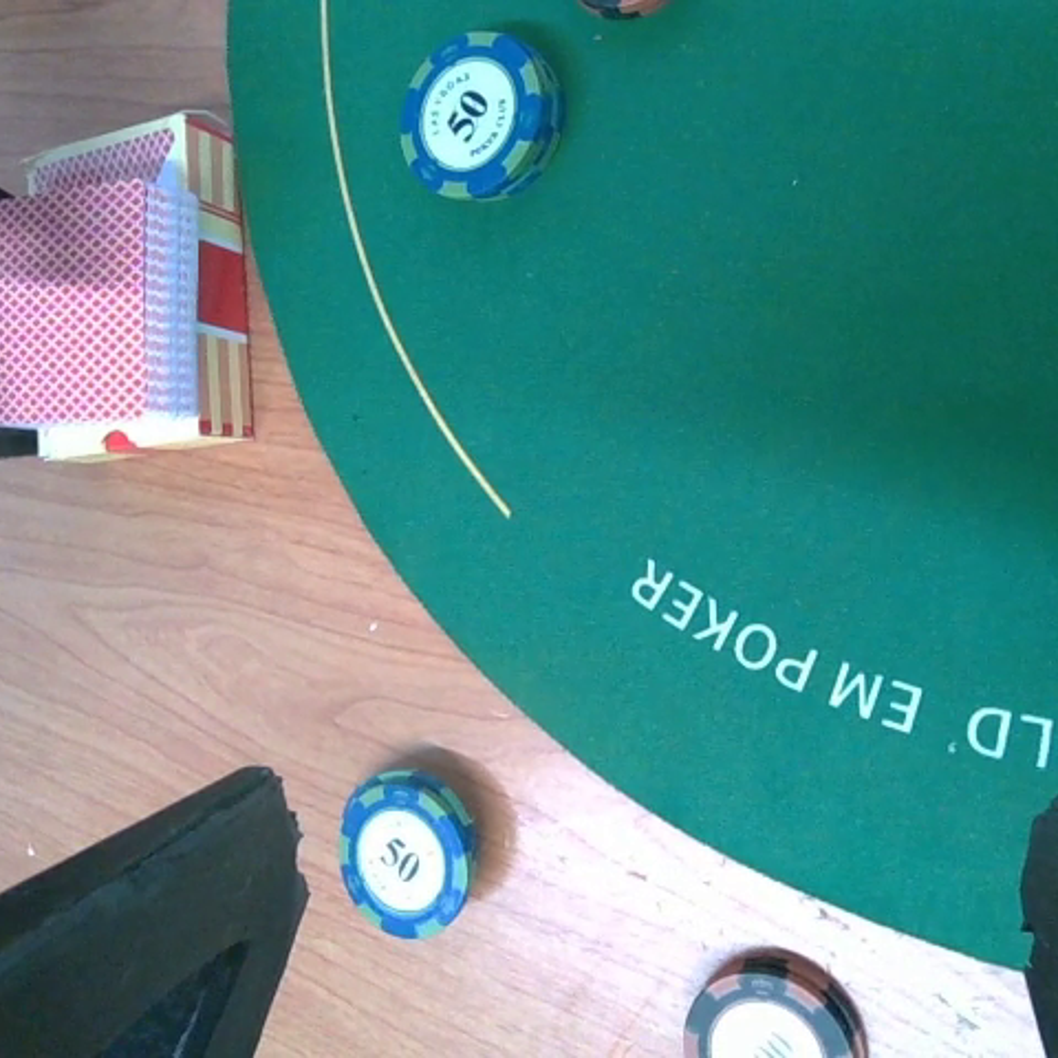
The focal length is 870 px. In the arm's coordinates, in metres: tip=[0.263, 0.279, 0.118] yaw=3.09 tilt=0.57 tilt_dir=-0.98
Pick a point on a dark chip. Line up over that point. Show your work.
Dark chip: at (772, 1019)
Going straight down, the gripper lands at: (839, 682)
Gap right in the picture ≈ -0.014 m
Gap up in the picture ≈ -0.076 m
Picture right, in the arm's axes = (cos(yaw), sin(yaw)) = (cos(3.09), sin(3.09)) = (-0.999, 0.052)
Picture up, in the arm's axes = (-sin(yaw), cos(yaw)) = (-0.052, -0.999)
Move = gap right × picture right + gap up × picture up = -0.014 × (-0.999, 0.052) + (-0.076) × (-0.052, -0.999) = (0.018, 0.075) m
Target = tip + move = (0.263, 0.279) + (0.018, 0.075) = (0.281, 0.354) m
Distance to move = √(0.018² + 0.075²) = 0.077 m
Already lined up (within 0.02 m)? 0.077 ≥ 0.02, so no
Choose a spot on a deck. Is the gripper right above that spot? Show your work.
Deck: at (89, 307)
Going straight down, the gripper lands at: (839, 682)
Gap right in the picture ≈ -0.195 m
Gap up in the picture ≈ 0.093 m
Picture right, in the arm's axes = (cos(yaw), sin(yaw)) = (cos(3.09), sin(3.09)) = (-0.999, 0.052)
Picture up, in the arm's axes = (-sin(yaw), cos(yaw)) = (-0.052, -0.999)
Move = gap right × picture right + gap up × picture up = -0.195 × (-0.999, 0.052) + 0.093 × (-0.052, -0.999) = (0.190, -0.103) m
Target = tip + move = (0.263, 0.279) + (0.190, -0.103) = (0.453, 0.176) m
Distance to move = √(0.190² + (-0.103)²) = 0.216 m
Lined up (within 0.02 m)? 0.216 ≥ 0.02, so no
